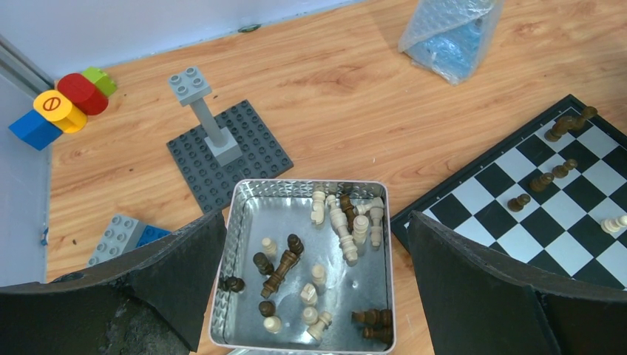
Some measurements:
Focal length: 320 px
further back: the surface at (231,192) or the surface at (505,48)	surface at (505,48)
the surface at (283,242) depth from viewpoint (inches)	14.8
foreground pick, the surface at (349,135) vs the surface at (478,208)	surface at (478,208)
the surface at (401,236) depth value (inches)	14.2
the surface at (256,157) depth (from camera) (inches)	16.6
